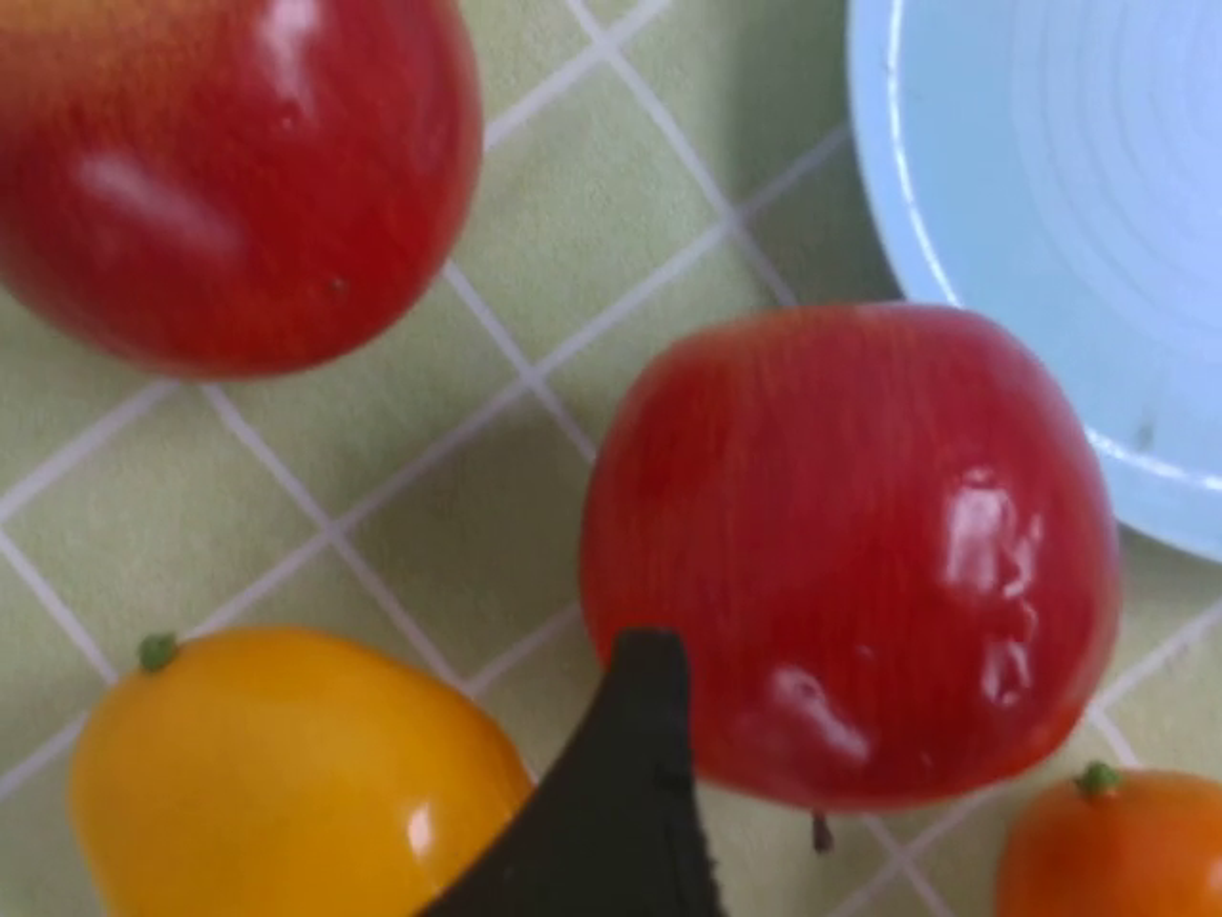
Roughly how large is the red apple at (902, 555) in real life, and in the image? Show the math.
Real size ~ 7.5 cm
Opposite edges: (582, 572), (1118, 544)
Apparent size = sqrt((1118 - 582)**2 + (572 - 544)**2) = 537 px
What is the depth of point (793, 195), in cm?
21.8
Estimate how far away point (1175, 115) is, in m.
0.216
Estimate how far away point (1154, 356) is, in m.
0.218
